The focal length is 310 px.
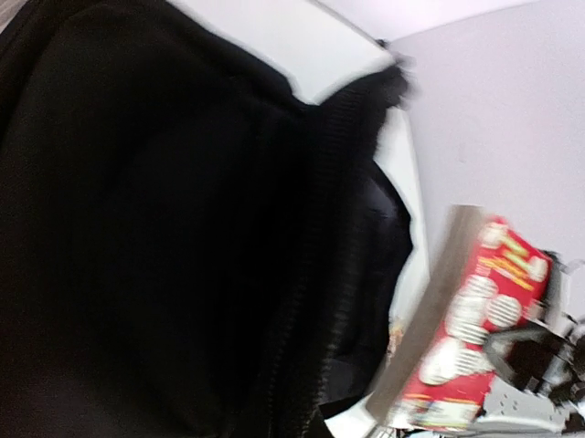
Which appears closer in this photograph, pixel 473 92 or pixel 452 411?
pixel 452 411

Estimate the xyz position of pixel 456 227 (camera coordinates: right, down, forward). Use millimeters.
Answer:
(145, 12, 236)

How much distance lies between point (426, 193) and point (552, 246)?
0.321 meters

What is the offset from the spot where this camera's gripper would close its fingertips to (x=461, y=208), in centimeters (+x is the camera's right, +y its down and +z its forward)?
(15.3, -5.6, 14.7)

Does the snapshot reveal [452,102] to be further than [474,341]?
Yes

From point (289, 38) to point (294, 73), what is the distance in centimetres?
5.3

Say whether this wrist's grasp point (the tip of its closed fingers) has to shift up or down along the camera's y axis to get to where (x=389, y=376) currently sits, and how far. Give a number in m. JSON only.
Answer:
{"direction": "down", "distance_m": 0.091}

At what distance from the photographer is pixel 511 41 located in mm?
474

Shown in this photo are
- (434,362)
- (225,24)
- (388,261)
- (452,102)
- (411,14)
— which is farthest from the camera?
(452,102)

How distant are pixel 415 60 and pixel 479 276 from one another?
23.91 inches

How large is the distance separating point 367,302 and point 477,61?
0.585 meters

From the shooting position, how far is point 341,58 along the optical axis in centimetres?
45.5

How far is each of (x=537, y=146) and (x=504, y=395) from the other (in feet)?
1.768

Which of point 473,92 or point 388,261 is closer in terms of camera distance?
point 388,261

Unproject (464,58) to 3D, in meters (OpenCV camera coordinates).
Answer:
(0.401, -0.345, 0.555)

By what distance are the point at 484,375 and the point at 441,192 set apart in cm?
49.5

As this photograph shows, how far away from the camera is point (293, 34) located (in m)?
0.366

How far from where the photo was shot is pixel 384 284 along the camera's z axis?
0.329 m

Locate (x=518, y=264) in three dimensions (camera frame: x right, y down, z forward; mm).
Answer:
(208, 45, 221)

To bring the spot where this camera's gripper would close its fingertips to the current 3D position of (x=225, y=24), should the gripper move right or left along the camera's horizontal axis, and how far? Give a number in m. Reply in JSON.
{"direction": "left", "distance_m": 0.062}

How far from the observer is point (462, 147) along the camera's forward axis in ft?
1.961

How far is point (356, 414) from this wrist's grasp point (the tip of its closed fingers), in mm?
399

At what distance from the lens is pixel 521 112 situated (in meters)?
0.497

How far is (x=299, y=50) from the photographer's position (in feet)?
1.218

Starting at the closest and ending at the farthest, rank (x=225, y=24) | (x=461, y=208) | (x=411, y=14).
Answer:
(x=461, y=208) → (x=225, y=24) → (x=411, y=14)

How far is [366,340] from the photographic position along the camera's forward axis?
0.304 m

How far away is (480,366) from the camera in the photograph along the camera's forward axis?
221 mm
